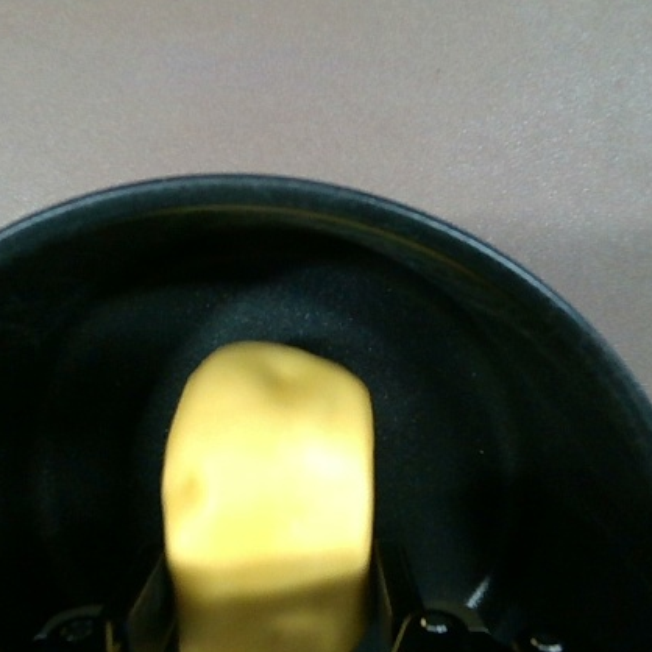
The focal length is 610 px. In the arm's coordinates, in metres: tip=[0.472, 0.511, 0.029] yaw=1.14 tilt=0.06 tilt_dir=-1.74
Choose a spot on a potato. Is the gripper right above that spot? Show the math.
Potato: pixel (269, 520)
Spot straight below the gripper: (272, 570)
Gap right in the picture ≈ 0.003 m
Gap up in the picture ≈ 0.025 m
Picture right, in the arm's axes = (cos(yaw), sin(yaw)) = (cos(1.14), sin(1.14)) = (0.418, 0.909)
Picture up, in the arm's axes = (-sin(yaw), cos(yaw)) = (-0.909, 0.418)
Move = gap right × picture right + gap up × picture up = 0.003 × (0.418, 0.909) + 0.025 × (-0.909, 0.418) = (-0.021, 0.013) m
New position = tip + move = (0.472, 0.511) + (-0.021, 0.013) = (0.451, 0.524) m
Length of the move = √((-0.021)² + 0.013²) = 0.025 m
Lined up (within 0.02 m)? 0.025 ≥ 0.02, so no
